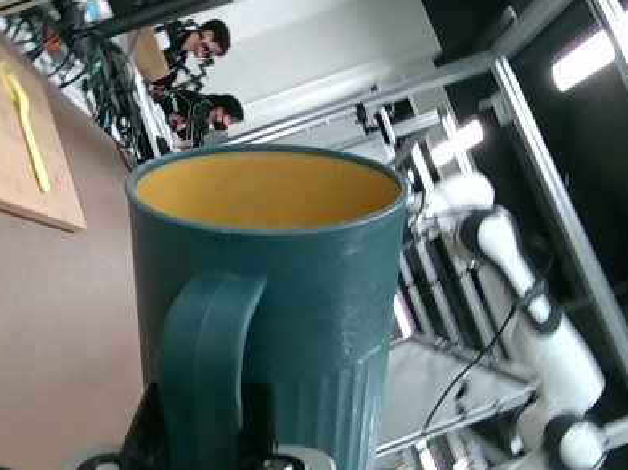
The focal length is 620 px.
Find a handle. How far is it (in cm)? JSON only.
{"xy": [214, 307], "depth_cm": 13.2}
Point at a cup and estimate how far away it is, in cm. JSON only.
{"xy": [267, 246], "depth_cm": 13.7}
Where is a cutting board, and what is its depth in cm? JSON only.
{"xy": [0, 174], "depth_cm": 64.8}
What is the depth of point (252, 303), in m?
0.134
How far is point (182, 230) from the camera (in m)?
0.142
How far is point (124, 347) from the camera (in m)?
0.962
